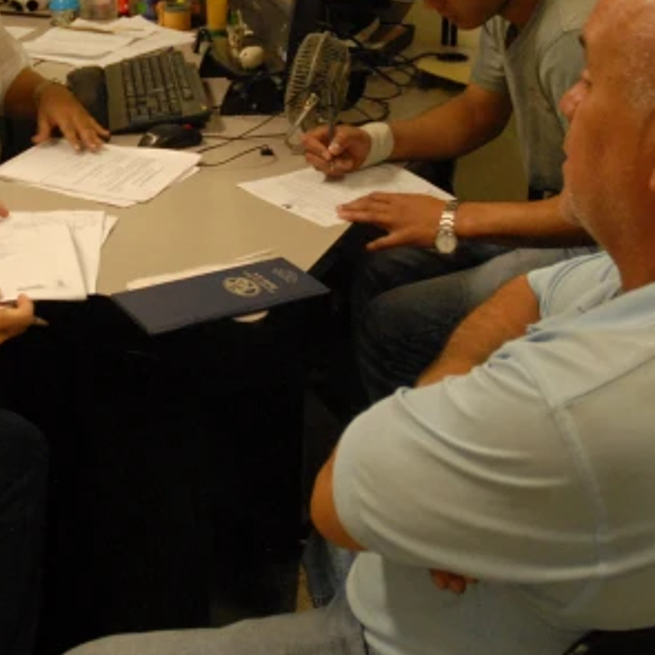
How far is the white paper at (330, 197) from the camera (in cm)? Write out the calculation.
Endpoints: (261, 200), (445, 192)
Physical size ≈ 31.2 cm
Apparent size = sqrt((445 - 261)^2 + (200 - 192)^2) = 184 px
Focal length ≈ 1220 px
Depth = focal length * physical size / apparent size = 1220 * 31.2 / 184 = 206.9 cm
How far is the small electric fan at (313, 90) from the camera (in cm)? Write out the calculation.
Endpoints: (325, 30), (302, 133)
Physical size ≈ 19.3 cm
Apparent size = sqrt((325 - 302)^2 + (133 - 30)^2) = 106 px
Depth = focal length * physical size / apparent size = 1220 * 19.3 / 106 = 222.1 cm
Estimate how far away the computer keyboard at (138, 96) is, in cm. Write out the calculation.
Endpoints: (74, 96), (198, 68)
Physical size ≈ 25.5 cm
Apparent size = sqrt((198 - 74)^2 + (96 - 68)^2) = 127 px
Depth = focal length * physical size / apparent size = 1220 * 25.5 / 127 = 245.0 cm
